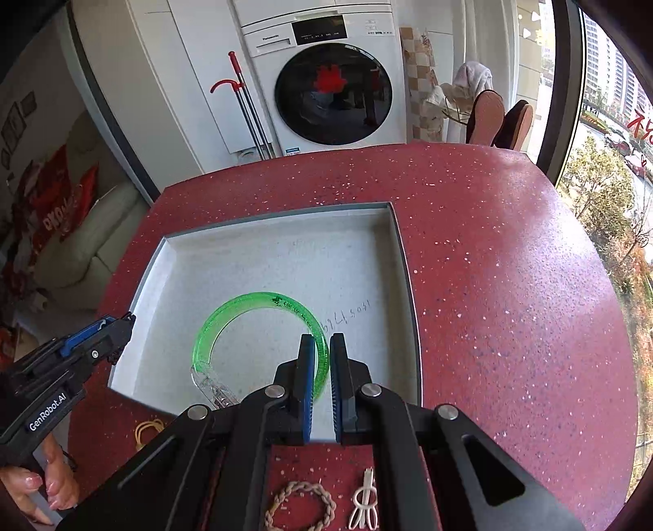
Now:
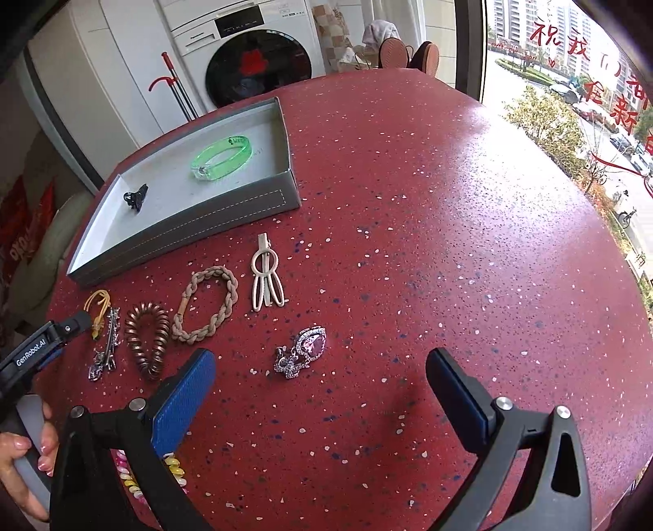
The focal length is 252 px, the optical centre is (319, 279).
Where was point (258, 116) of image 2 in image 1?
[362, 219]
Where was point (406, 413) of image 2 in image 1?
out of view
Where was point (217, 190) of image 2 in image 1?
hidden
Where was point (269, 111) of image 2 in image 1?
[377, 216]
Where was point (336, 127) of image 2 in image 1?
[459, 281]
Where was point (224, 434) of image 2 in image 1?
out of view
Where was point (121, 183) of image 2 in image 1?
[168, 250]
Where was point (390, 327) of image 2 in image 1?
out of view
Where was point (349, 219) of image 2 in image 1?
hidden
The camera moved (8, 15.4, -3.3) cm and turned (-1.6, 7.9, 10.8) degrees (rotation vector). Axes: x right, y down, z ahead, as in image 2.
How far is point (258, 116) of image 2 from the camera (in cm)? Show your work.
Match in image 1: (362, 219)
Lens distortion: too large to triangulate
Depth ≈ 29.0 cm
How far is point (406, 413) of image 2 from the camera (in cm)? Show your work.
Match in image 1: out of view, so can't triangulate
Depth ≈ 10.9 cm
